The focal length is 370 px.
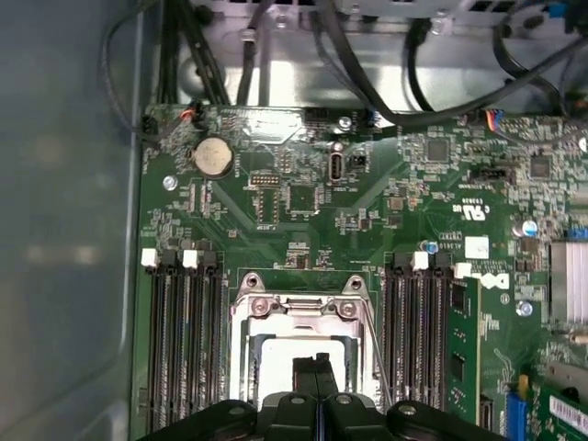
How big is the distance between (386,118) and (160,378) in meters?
0.179

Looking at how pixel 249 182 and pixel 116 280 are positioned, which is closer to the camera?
pixel 116 280

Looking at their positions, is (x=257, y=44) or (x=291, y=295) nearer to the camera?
(x=291, y=295)

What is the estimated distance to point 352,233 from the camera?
19.9cm

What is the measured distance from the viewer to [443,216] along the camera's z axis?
200 millimetres

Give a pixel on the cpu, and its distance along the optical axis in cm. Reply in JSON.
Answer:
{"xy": [270, 367], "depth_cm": 18.6}

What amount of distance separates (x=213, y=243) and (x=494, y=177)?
6.24 inches

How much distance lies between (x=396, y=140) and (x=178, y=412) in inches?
7.40

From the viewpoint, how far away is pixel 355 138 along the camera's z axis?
0.660 feet

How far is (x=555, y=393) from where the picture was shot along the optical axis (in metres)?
0.165

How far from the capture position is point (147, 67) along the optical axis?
20.6cm

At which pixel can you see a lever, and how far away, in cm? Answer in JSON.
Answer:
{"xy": [373, 344], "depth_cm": 19.4}

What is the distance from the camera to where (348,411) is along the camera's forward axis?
102mm

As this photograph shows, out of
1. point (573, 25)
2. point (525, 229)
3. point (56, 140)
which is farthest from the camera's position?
point (525, 229)

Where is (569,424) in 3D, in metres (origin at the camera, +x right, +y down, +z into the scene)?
(0.120, 0.087, 0.157)

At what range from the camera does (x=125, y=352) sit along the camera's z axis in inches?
7.41

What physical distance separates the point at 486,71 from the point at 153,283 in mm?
228

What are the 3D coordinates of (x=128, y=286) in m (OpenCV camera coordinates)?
(-0.085, 0.032, 0.189)

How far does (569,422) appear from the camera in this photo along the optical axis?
0.157 m
